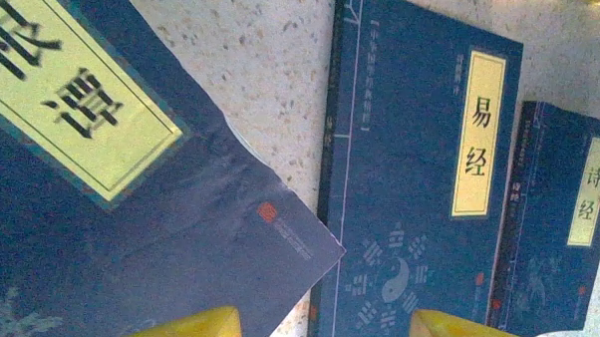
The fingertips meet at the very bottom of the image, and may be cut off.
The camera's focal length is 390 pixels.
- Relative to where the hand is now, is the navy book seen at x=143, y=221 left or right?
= left
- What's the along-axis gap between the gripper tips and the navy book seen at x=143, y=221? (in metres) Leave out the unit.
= 0.033
